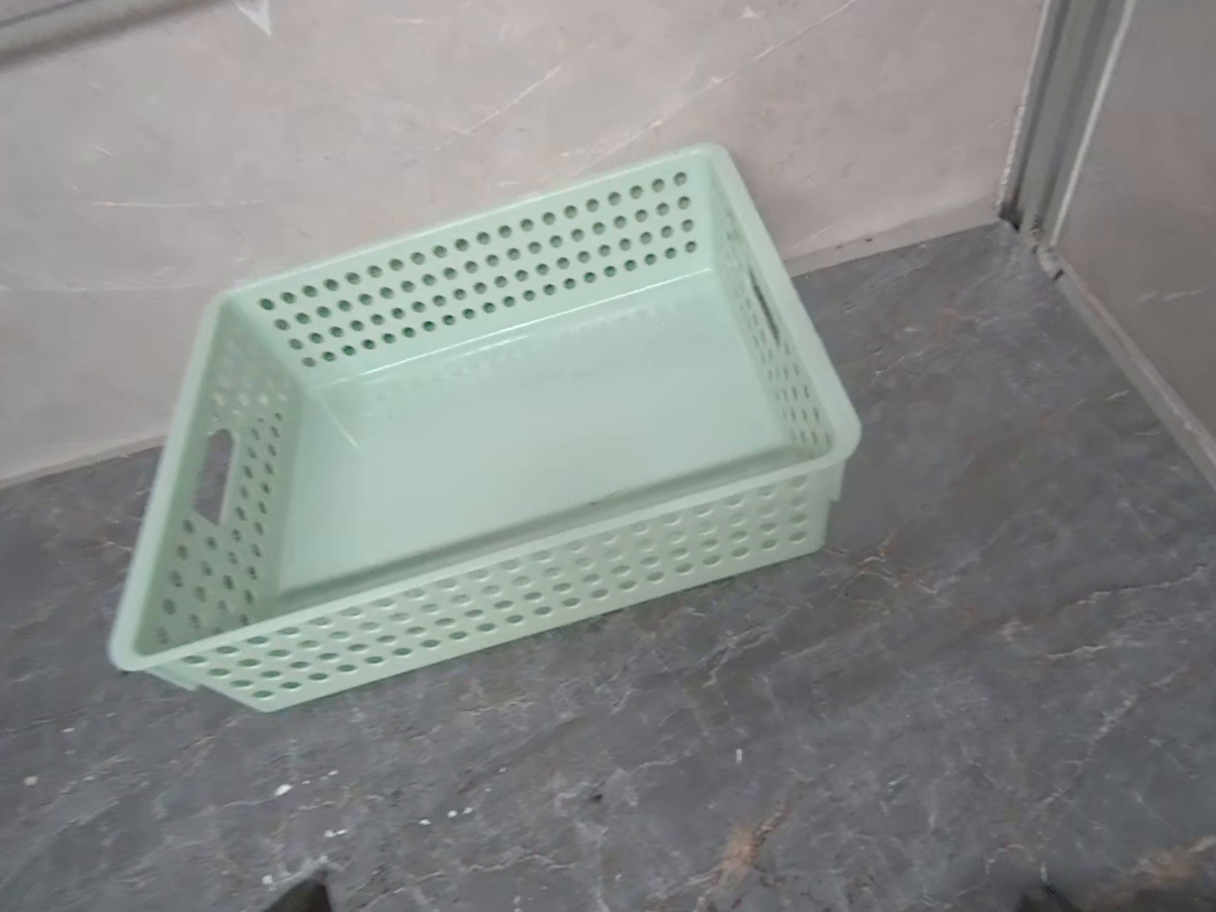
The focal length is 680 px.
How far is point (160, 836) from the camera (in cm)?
33.4
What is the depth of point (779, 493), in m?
0.302
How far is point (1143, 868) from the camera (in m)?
0.261
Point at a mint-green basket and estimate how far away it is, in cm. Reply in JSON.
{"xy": [519, 421], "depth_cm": 43.4}
